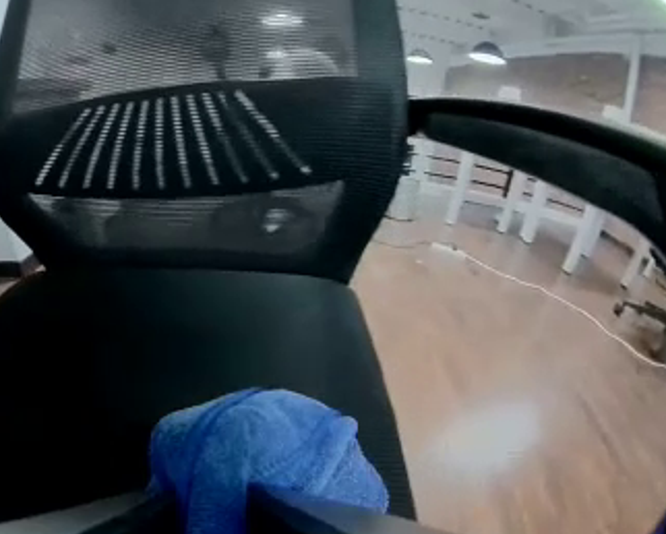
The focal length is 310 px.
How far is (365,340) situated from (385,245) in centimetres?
168.1

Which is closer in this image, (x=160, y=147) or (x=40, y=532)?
(x=40, y=532)

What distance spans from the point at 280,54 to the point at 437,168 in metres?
3.641

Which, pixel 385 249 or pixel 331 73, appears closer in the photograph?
pixel 331 73

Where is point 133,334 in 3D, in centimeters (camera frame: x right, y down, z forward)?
(-19.2, 6.1, 25.7)

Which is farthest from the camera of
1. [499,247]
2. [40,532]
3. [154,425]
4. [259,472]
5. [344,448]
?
[499,247]

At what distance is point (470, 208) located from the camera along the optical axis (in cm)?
324.8

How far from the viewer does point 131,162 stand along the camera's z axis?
0.297 m

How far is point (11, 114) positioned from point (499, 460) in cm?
118.6

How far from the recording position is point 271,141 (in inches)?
11.95

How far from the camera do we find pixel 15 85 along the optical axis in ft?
0.772

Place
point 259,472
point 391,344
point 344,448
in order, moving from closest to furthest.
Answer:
1. point 259,472
2. point 344,448
3. point 391,344

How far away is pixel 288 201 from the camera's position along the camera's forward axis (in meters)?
0.333

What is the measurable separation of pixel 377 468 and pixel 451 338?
1.113 m

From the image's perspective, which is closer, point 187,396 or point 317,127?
point 187,396

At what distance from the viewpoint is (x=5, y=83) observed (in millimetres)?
230

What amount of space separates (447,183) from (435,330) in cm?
271.5

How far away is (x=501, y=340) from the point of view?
1.278 m

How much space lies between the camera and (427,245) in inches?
81.98

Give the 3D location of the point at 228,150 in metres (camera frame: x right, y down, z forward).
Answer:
(-0.098, -0.122, 0.306)

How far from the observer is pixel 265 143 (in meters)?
0.304

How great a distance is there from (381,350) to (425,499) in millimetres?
508

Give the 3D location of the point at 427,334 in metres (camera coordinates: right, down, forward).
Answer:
(0.357, 0.238, 1.201)
